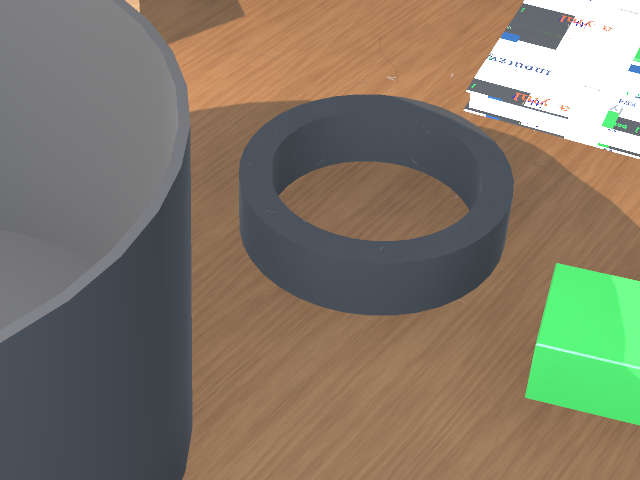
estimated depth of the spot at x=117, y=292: 29 cm.
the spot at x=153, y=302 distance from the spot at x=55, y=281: 14 cm.
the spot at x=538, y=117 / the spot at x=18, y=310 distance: 22 cm.
